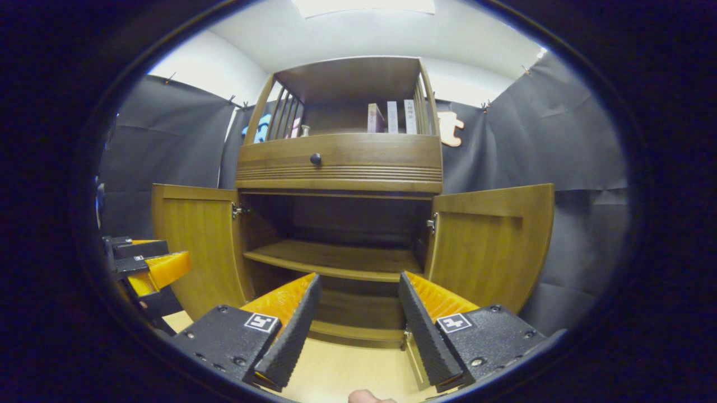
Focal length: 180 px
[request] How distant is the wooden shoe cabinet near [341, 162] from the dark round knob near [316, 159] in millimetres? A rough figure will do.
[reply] 56
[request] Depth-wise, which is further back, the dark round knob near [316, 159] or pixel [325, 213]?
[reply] pixel [325, 213]
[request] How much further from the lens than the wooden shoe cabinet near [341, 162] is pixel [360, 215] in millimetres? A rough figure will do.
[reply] 280
